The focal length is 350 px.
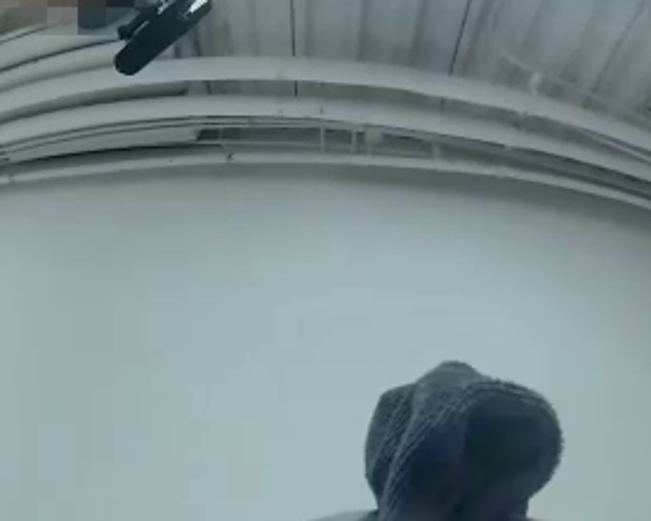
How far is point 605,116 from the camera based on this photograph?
3.879ft

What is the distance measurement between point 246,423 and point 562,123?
1635 mm

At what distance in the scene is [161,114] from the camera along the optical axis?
154.0 cm

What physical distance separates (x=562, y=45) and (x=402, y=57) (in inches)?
28.41

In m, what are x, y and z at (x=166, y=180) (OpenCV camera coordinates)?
(-0.758, -0.391, 1.745)

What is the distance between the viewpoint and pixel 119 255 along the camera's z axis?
4.843 feet

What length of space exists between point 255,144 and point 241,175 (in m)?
0.15

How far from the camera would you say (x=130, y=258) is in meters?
1.46

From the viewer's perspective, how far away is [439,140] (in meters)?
1.57

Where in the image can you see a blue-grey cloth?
[463,427]

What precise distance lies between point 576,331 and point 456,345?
0.52 m

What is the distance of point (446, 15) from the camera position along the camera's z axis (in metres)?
1.37

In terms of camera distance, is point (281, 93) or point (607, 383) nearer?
point (607, 383)

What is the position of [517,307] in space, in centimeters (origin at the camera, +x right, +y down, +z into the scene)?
(71.9, 15.9, 120.4)

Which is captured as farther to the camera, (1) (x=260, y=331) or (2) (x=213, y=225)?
(2) (x=213, y=225)

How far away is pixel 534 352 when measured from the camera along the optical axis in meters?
1.08

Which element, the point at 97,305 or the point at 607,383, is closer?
the point at 607,383

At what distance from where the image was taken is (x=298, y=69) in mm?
1339
